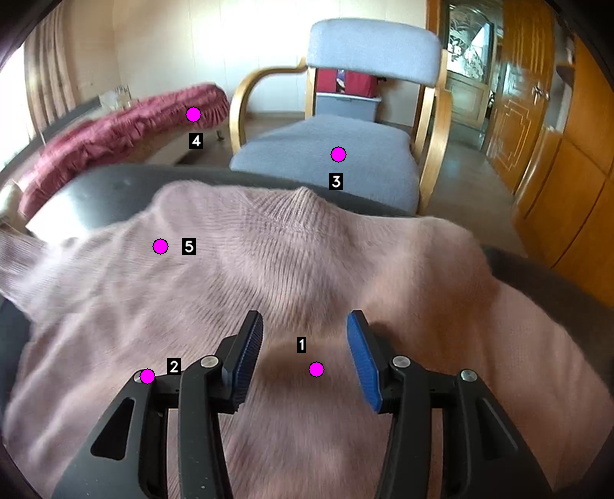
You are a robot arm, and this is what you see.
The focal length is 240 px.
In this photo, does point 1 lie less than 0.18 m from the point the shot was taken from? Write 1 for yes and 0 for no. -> 1
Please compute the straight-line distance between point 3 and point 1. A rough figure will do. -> 0.51 m
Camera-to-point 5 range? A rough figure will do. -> 0.18 m
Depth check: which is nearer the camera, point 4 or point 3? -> point 3
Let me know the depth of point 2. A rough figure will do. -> 0.06 m
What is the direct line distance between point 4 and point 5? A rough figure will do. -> 1.55 m
